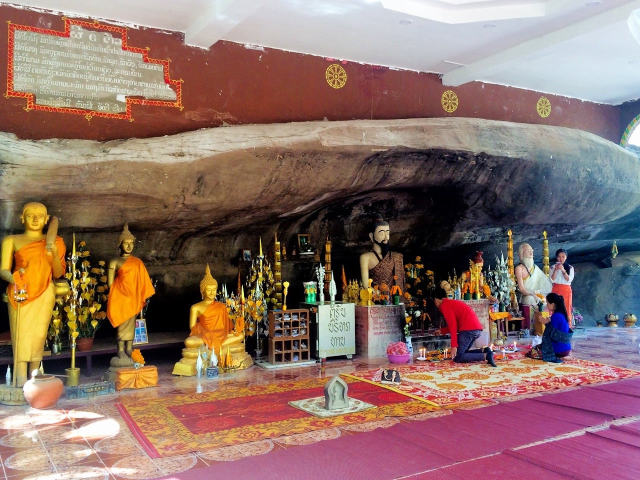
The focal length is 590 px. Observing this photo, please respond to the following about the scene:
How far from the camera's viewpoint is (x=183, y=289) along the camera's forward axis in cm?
846

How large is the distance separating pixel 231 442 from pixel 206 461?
390 millimetres

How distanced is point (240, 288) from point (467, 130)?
369cm

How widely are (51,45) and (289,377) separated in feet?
14.1

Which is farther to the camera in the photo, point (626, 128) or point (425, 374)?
point (626, 128)

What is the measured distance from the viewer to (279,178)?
7074mm

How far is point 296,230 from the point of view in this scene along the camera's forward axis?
29.1ft

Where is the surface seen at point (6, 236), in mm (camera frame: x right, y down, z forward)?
(-3097, -32, 5900)

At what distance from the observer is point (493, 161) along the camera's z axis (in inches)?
326

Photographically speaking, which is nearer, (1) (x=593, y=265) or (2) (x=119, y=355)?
(2) (x=119, y=355)

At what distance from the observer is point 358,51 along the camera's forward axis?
7573mm

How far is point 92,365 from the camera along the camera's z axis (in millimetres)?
7466

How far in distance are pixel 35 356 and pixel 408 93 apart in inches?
225

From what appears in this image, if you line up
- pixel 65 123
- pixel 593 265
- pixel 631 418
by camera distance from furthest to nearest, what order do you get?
pixel 593 265 > pixel 65 123 > pixel 631 418

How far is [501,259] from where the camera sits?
424 inches

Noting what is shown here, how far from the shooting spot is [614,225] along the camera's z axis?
10720 millimetres

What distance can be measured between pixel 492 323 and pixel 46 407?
20.0ft

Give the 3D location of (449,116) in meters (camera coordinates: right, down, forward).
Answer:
(1.90, -1.80, 8.60)

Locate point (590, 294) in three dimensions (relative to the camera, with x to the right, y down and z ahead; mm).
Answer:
(5462, 1096, 11836)

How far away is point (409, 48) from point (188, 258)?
4051mm

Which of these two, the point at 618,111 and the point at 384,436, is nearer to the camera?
the point at 384,436

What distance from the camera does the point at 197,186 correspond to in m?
6.67

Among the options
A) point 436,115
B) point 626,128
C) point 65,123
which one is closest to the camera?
point 65,123
